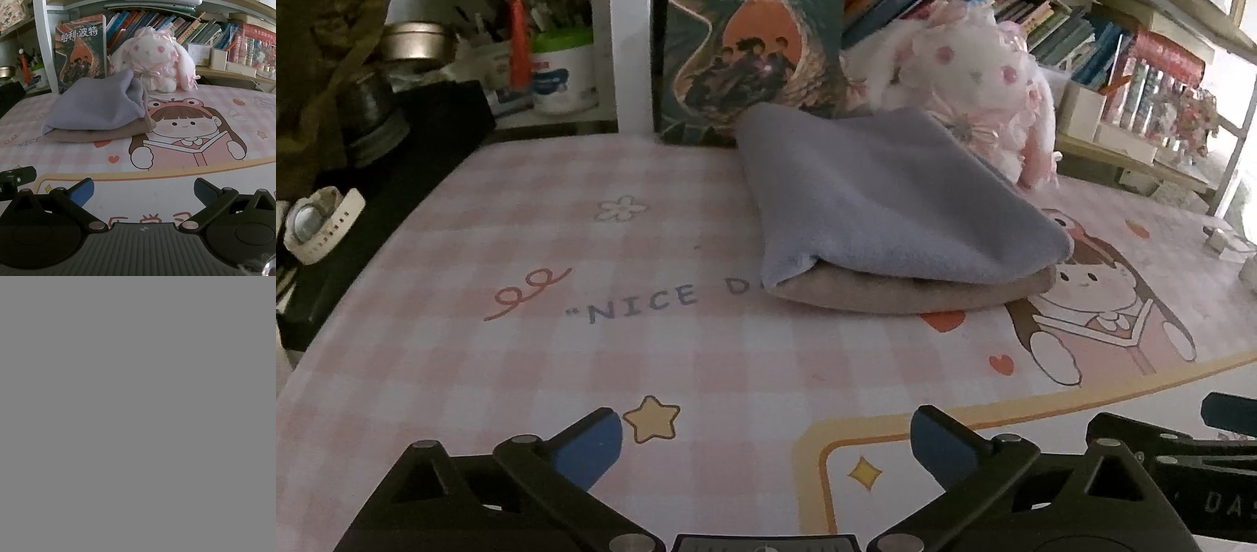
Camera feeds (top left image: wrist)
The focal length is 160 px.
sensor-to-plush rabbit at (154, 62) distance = 13.8 inches.
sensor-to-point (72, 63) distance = 15.7 inches.
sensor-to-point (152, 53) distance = 13.4 inches.
